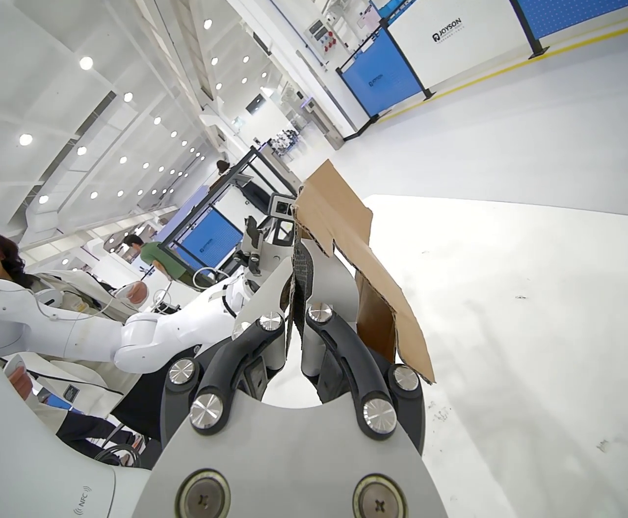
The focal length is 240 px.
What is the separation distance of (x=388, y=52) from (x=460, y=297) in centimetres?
386.2

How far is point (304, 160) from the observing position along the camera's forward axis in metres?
5.094

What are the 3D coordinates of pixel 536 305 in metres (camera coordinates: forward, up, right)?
(0.244, -0.059, 0.262)

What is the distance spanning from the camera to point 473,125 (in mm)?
1790

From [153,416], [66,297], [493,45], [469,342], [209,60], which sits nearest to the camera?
[469,342]

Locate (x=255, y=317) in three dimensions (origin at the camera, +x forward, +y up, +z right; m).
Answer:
(0.092, -0.025, -0.018)

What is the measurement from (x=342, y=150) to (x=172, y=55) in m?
3.262

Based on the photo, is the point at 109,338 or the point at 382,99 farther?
the point at 382,99

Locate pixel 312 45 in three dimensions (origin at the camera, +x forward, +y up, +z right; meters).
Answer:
(3.434, 3.166, 0.150)

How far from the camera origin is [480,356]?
0.255m

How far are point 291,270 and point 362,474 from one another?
0.259ft

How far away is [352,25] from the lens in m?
3.576

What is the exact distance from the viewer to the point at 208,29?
12.954ft

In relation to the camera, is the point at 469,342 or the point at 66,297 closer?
the point at 469,342

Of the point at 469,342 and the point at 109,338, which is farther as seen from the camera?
the point at 109,338

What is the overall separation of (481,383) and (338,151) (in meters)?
4.773

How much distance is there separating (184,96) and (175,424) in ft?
21.249

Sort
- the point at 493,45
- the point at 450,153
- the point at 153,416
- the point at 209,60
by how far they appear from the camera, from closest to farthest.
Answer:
the point at 153,416, the point at 450,153, the point at 493,45, the point at 209,60

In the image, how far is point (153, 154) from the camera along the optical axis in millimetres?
5344

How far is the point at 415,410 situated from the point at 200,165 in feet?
21.464

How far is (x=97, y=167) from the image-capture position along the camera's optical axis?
4591mm

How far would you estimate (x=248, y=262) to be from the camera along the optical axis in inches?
11.32

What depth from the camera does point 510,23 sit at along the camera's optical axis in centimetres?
181.1
